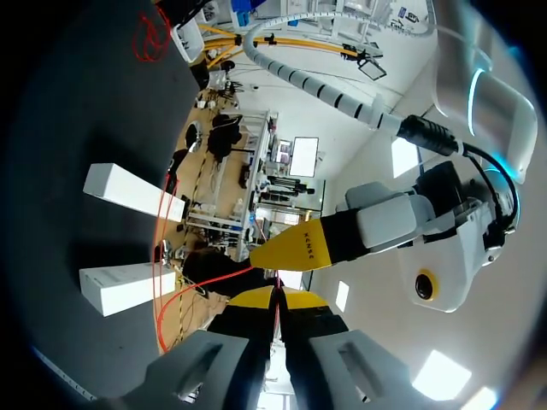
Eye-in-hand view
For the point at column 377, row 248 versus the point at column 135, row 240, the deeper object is the point at column 135, row 240.
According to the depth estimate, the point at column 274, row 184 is 13.8 ft from the camera.
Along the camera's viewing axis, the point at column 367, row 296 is 7.8 ft out.
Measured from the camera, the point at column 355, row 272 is 10.1 ft away.
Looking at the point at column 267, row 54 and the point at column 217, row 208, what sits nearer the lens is the point at column 267, row 54.
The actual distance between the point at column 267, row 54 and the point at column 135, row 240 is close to 8.0 ft.
